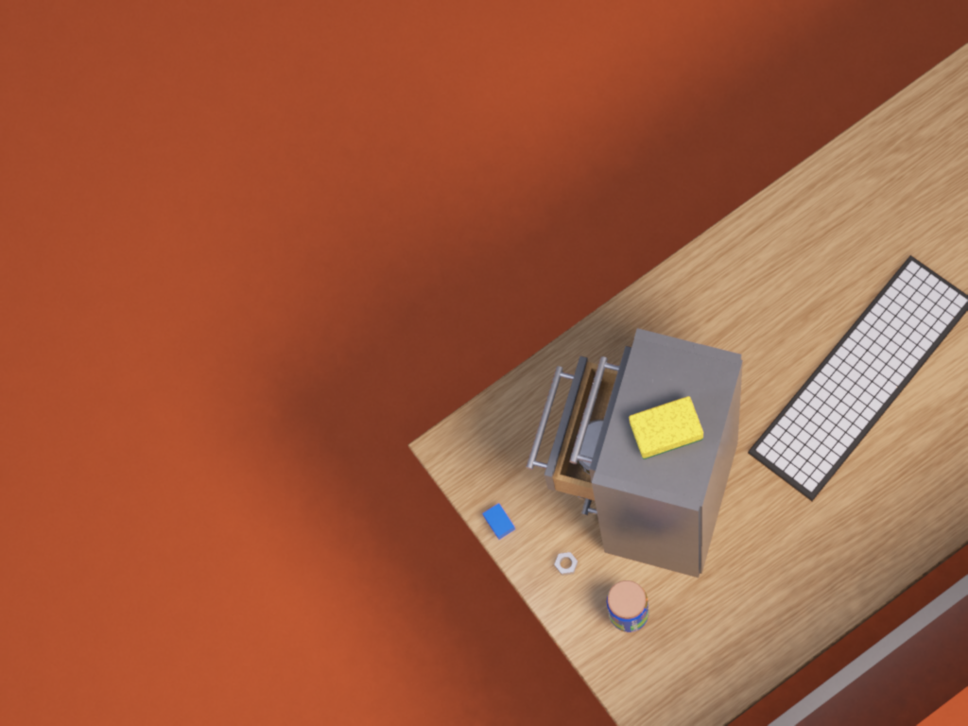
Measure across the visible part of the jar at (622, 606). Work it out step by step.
Physical size ≈ 6.1 cm
Edges: (608, 608), (647, 604)
Size in pixels = √((647 − 608)² + (608 − 604)²) = 39 px
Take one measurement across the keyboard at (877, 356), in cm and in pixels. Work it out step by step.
Physical size ≈ 43.3 cm
Edges: (779, 476), (942, 277)
Size in pixels = √((942 − 779)² + (476 − 277)²) = 257 px
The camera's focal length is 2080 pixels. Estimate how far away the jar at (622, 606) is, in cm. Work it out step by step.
Distance = focal length × physical size / size in pixels = 2080 × 6.1 / 39 = 325.3 cm
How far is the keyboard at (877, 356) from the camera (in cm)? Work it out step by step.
Distance = focal length × physical size / size in pixels = 2080 × 43.3 / 257 = 350.4 cm
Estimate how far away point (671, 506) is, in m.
2.939
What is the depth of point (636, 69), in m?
4.551
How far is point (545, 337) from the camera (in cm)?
437.0
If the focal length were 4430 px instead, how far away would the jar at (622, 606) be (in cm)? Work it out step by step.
Distance = focal length × physical size / size in pixels = 4430 × 6.1 / 39 = 692.9 cm
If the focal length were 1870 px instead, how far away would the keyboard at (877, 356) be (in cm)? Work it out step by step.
Distance = focal length × physical size / size in pixels = 1870 × 43.3 / 257 = 315.1 cm
